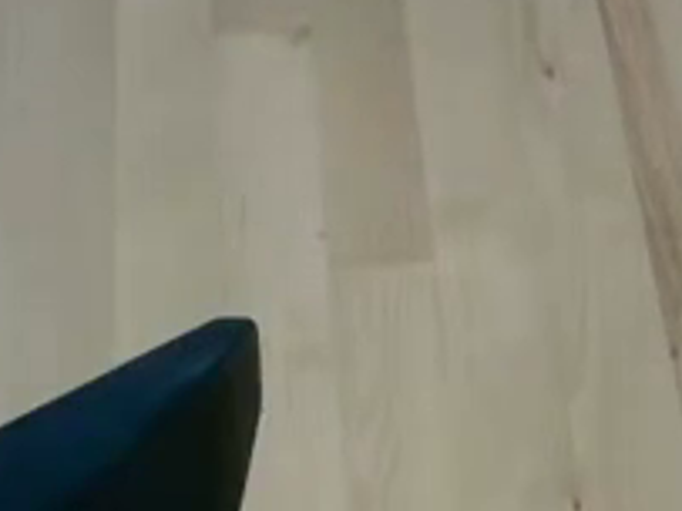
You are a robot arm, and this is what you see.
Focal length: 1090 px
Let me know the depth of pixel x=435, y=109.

0.507 meters

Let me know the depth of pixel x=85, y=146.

0.529 meters

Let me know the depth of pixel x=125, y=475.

0.082 meters

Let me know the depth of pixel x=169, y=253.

0.501 meters

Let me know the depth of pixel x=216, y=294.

0.491 meters

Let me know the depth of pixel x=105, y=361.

0.488 meters

